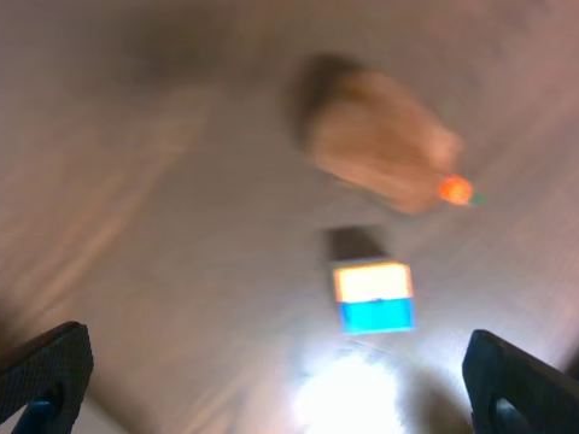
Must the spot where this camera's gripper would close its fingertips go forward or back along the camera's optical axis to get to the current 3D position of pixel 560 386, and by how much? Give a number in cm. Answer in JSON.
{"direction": "back", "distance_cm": 2.6}

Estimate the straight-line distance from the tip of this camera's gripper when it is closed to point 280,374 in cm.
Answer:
28.0

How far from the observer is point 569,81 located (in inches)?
13.33

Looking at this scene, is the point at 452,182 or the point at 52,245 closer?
the point at 452,182

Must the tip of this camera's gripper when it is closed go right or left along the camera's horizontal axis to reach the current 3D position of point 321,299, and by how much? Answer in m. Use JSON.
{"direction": "right", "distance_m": 0.033}

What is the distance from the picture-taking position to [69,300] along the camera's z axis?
1.185ft

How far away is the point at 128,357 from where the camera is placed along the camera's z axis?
1.179 ft

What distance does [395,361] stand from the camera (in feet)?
1.145

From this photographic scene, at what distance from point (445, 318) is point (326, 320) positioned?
0.339 ft

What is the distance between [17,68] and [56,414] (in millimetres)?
396

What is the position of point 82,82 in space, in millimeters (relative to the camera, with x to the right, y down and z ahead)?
(-195, -127, 358)

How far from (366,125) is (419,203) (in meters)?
0.074

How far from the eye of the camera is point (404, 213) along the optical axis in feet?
1.137

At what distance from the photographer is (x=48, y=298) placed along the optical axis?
362 millimetres

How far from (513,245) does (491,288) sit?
0.136 ft

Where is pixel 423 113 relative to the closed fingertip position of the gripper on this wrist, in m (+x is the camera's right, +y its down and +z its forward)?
(0.099, -0.107, 0.184)

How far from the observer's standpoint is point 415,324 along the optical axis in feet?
1.140

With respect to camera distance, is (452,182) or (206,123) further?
(206,123)

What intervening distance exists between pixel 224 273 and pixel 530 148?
0.286 meters

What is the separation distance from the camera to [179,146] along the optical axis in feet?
1.164

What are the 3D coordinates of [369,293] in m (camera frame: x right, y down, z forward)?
(0.060, 0.058, 0.298)

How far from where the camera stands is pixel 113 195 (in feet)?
1.175

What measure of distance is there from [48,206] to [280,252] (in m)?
0.225

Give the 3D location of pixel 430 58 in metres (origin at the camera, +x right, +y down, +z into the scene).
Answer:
(0.122, -0.138, 0.344)
